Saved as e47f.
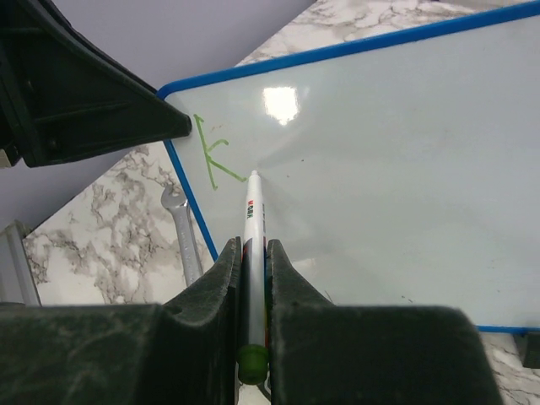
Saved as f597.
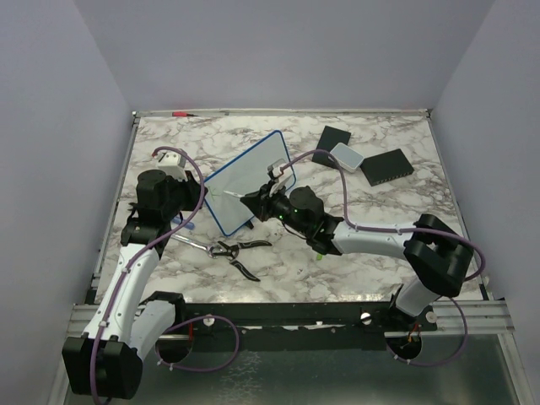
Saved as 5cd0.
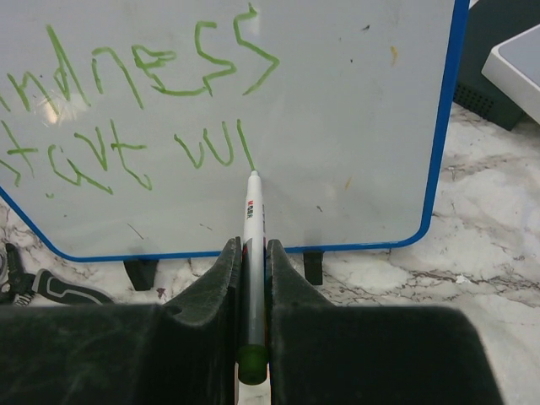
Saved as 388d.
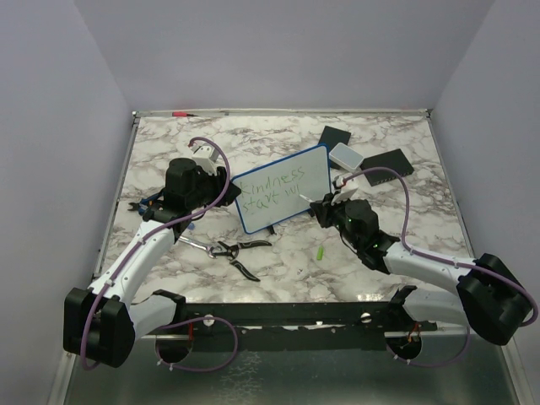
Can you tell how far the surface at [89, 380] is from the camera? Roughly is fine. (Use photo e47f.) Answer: 30 millimetres.
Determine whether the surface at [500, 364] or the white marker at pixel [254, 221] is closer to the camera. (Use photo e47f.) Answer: The white marker at pixel [254, 221] is the nearer one.
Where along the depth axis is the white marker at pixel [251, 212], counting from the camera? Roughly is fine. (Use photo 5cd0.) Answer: Somewhere near 161 millimetres.
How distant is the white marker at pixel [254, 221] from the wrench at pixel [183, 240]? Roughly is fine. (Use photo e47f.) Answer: Roughly 261 millimetres in a straight line.
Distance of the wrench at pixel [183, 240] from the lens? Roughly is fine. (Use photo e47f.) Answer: Maybe 394 millimetres.
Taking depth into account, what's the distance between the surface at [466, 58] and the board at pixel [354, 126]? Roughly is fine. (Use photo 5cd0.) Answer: 191 millimetres
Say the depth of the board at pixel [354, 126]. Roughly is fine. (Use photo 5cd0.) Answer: About 173 millimetres from the camera.
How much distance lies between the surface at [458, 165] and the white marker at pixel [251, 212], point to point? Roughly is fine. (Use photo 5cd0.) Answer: About 203 millimetres, straight-line.
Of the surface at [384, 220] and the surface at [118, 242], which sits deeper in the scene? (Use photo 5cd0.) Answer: Looks like the surface at [118, 242].
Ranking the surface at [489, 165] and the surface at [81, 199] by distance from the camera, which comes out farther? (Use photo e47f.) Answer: Probably the surface at [81, 199].
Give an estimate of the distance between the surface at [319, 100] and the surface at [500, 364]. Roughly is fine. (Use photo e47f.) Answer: My estimate is 235 millimetres.
